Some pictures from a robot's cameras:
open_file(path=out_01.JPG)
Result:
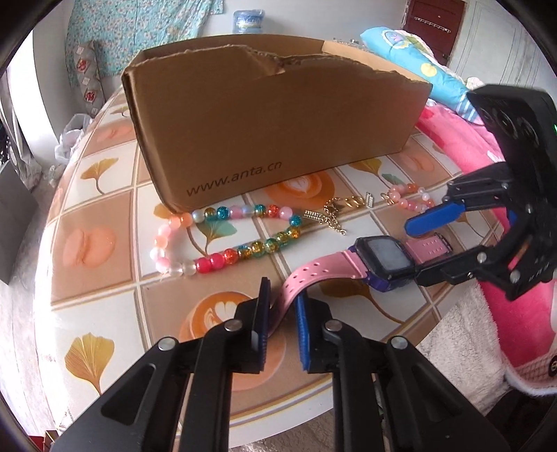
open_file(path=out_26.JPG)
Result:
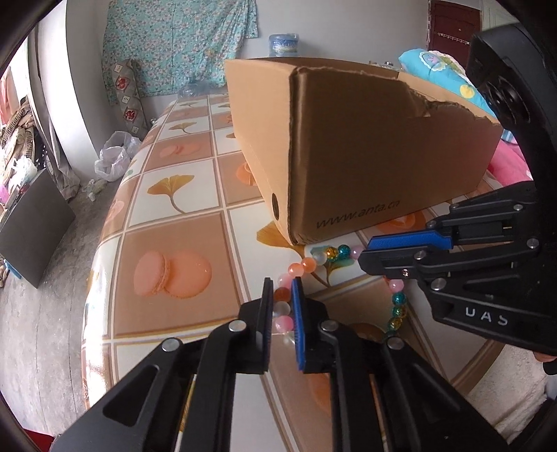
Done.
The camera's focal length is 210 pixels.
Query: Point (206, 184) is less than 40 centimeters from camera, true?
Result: yes
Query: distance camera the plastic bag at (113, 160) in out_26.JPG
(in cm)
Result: I'd estimate 105.8 centimeters.
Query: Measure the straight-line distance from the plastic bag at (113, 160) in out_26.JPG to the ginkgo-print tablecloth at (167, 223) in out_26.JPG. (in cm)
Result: The distance is about 143.9 centimeters.
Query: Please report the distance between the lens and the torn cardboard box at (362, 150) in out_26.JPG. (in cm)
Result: About 10.2 centimeters from the camera.
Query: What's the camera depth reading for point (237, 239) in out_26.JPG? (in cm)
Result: I'd estimate 15.8 centimeters.
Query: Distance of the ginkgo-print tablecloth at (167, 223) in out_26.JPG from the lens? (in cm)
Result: That's 16.8 centimeters.
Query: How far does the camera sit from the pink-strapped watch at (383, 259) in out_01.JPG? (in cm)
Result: It's about 12.6 centimeters away.
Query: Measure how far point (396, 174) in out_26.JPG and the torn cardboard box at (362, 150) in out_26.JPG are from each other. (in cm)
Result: About 4.2 centimeters.
